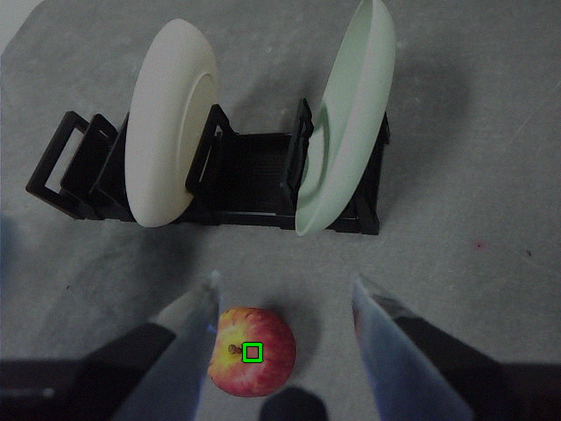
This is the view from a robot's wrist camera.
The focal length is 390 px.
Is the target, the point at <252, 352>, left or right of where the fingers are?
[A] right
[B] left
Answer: B
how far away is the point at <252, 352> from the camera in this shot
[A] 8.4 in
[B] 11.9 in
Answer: B
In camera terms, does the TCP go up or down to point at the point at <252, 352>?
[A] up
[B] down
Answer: B
